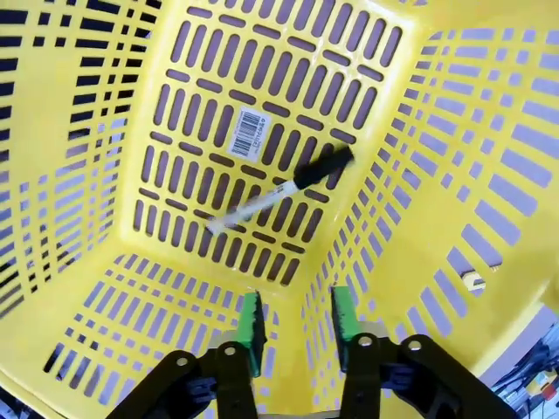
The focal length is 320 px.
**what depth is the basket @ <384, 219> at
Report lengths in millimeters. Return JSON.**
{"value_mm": 201}

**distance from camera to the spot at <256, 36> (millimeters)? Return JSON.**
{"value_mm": 211}

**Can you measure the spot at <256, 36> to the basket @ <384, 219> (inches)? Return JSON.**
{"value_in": 6.3}

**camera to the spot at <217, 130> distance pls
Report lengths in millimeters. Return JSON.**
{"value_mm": 243}

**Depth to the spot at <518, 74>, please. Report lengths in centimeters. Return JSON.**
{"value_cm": 10.6}

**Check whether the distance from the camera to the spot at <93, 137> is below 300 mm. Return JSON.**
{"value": true}

